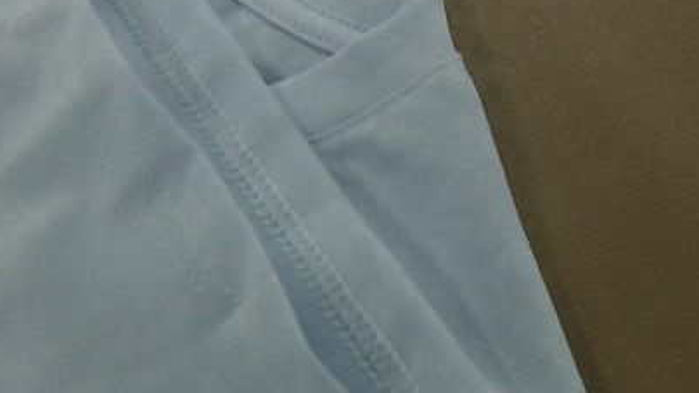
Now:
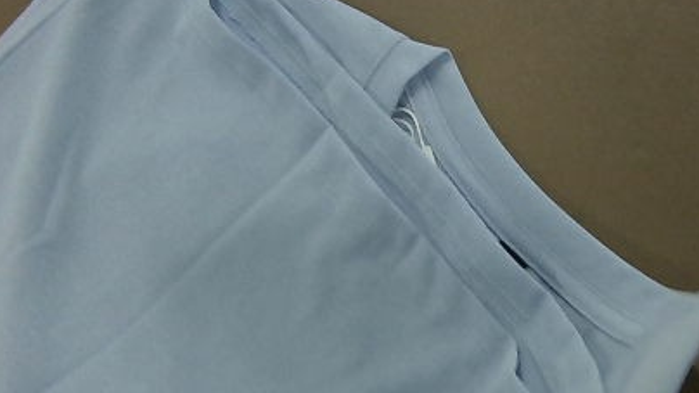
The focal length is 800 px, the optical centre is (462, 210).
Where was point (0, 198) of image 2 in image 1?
out of view
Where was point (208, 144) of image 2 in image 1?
out of view
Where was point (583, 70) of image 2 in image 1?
out of view
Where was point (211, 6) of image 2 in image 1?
out of view
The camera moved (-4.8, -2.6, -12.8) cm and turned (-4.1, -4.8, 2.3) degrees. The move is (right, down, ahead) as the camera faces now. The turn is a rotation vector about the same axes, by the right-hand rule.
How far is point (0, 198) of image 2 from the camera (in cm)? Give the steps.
In image 1: out of view, so can't triangulate
Estimated depth: about 37.5 cm
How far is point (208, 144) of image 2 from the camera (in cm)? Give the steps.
In image 1: out of view, so can't triangulate
Estimated depth: about 35.7 cm
